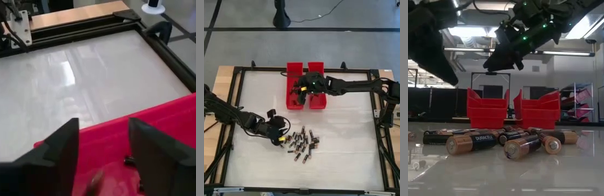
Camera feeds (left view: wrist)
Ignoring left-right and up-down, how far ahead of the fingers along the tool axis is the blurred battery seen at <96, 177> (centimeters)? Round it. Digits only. 9
